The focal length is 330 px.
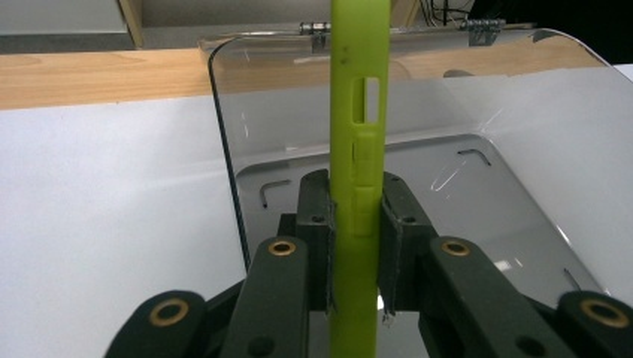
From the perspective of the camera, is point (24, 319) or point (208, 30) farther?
point (208, 30)

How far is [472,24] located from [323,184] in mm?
163

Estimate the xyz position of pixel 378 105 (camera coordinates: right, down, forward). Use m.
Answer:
(0.017, -0.020, 0.088)

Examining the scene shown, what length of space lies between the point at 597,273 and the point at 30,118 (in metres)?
0.411

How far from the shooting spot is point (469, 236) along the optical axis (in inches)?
8.83

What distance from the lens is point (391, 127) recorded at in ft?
0.900

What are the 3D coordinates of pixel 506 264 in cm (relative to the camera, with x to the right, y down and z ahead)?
(12.7, 5.7, 21.5)

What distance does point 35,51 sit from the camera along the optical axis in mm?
1131

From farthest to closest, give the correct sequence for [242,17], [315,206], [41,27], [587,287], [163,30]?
[242,17] → [163,30] → [41,27] → [587,287] → [315,206]

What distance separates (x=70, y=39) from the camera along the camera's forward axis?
3.750 feet

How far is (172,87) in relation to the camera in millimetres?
295

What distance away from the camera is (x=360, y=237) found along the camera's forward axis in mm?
93

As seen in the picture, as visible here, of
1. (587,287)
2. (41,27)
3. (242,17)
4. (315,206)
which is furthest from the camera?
(242,17)

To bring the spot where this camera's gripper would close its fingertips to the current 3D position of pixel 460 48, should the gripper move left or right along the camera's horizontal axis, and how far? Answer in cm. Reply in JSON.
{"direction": "right", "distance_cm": 8.1}

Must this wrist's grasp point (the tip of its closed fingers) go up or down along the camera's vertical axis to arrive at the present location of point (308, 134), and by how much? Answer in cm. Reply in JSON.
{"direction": "up", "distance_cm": 4.1}

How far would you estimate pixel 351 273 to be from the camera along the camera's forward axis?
9.5 cm

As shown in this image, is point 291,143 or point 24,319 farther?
point 291,143

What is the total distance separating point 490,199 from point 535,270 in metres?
0.057

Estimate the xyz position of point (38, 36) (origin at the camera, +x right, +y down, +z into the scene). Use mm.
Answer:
(-965, -493, 1112)

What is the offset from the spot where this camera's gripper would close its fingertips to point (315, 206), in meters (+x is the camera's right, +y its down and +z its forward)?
(-0.010, 0.000, -0.027)

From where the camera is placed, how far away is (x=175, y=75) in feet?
1.001

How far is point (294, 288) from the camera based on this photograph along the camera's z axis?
0.060m

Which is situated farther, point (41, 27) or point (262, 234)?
point (41, 27)

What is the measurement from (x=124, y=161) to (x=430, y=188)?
0.219 m

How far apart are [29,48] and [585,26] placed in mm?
1969

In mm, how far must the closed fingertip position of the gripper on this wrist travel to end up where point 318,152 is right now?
137

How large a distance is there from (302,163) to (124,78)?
191mm
